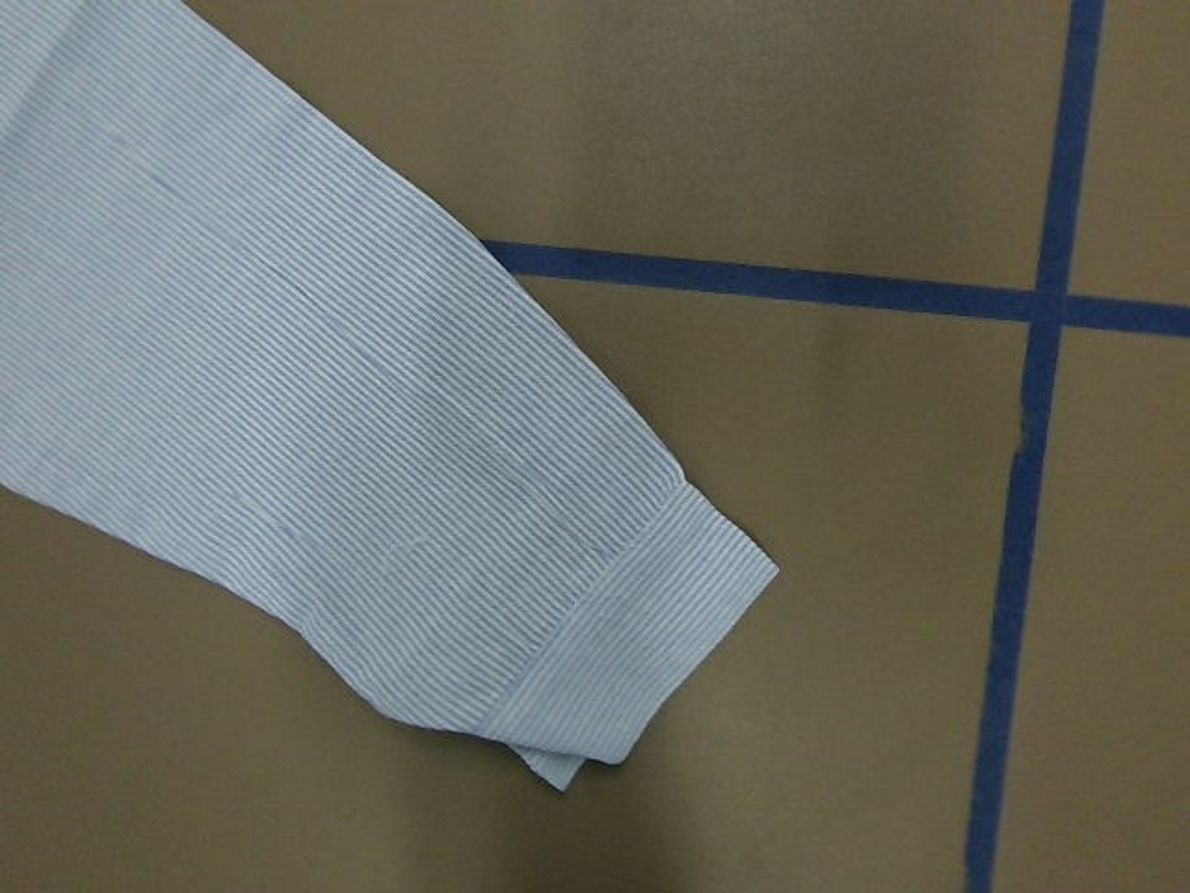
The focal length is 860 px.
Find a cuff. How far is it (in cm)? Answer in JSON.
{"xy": [679, 586], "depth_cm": 27.7}
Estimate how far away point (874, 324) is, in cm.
27.5
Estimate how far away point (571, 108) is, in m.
0.280
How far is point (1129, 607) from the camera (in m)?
0.273
